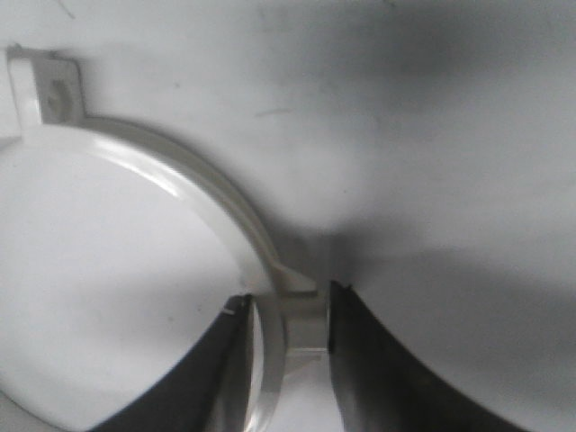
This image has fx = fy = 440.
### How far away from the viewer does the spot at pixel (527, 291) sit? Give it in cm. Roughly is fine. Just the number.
14

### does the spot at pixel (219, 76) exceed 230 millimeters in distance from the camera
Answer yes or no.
no

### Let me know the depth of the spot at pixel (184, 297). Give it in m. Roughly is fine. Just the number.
0.14

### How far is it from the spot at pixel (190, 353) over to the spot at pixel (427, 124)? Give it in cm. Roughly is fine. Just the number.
9

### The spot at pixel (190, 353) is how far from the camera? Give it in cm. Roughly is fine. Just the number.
8

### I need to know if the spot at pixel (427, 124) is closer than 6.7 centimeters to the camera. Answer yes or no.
no

